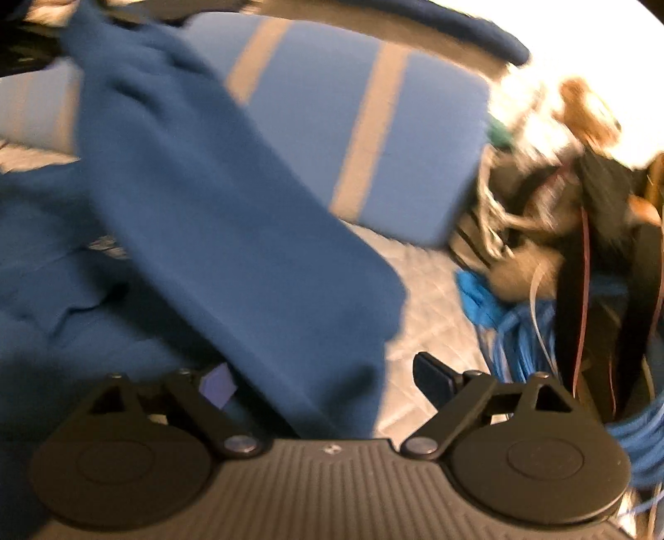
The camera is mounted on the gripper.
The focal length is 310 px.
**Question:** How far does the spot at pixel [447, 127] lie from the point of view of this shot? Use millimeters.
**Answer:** Maybe 417 millimeters.

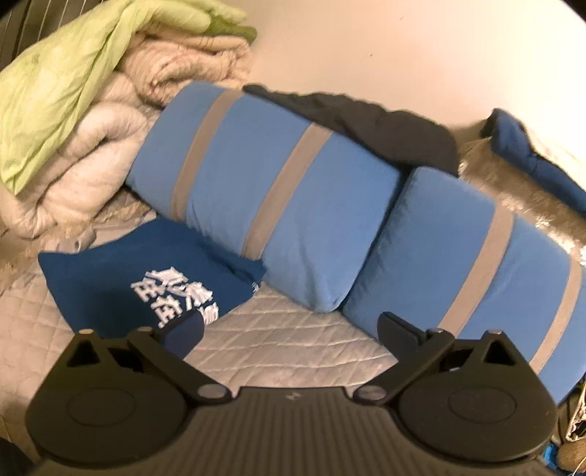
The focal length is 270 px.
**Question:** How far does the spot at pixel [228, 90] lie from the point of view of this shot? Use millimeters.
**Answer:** Maybe 524 millimeters.

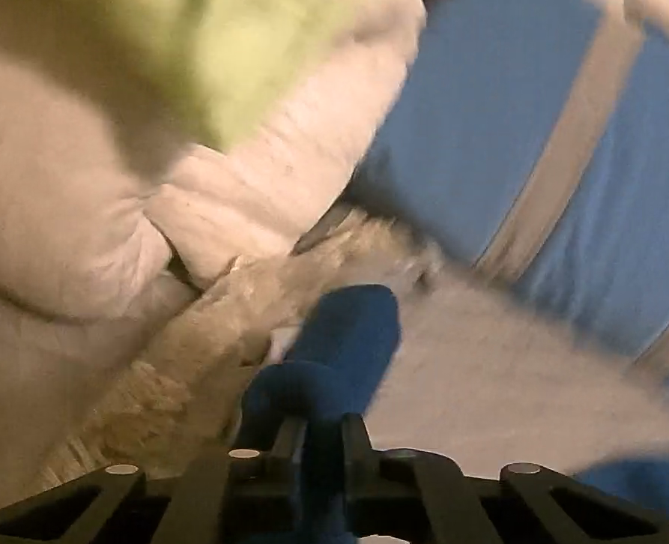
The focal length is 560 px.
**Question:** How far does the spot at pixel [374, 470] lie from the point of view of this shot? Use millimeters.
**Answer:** Maybe 102 millimeters.

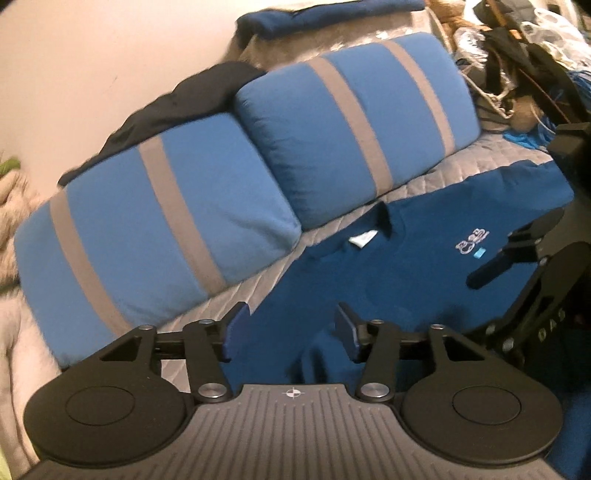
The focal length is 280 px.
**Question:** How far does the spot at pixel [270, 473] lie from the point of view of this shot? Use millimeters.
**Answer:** Maybe 36 millimeters.

